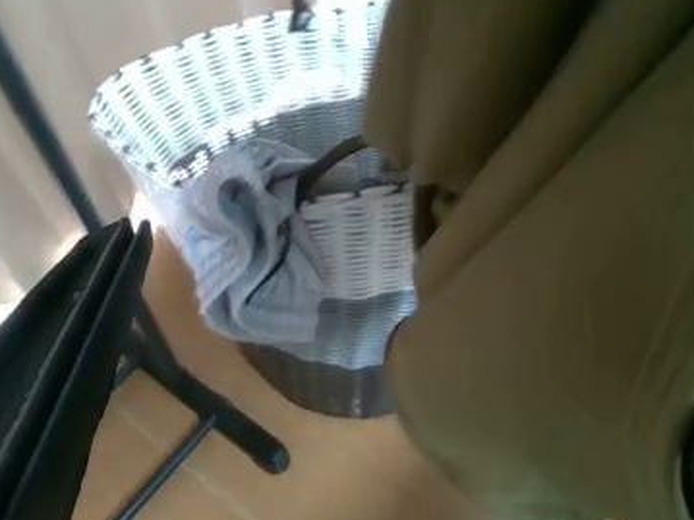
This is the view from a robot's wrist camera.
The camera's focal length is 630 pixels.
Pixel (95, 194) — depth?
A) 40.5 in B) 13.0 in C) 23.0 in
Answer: A) 40.5 in
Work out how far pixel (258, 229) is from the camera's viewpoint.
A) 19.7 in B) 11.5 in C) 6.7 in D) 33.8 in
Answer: A) 19.7 in
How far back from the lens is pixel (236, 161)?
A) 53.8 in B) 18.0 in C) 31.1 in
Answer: B) 18.0 in
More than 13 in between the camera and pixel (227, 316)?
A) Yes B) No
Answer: A) Yes
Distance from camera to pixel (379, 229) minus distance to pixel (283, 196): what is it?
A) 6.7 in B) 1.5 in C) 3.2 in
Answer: C) 3.2 in
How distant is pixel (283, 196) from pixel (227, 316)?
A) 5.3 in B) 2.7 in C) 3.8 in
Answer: A) 5.3 in
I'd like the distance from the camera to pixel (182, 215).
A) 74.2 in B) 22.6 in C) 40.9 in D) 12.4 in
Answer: B) 22.6 in
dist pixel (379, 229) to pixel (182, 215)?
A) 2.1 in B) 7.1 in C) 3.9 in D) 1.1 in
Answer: B) 7.1 in
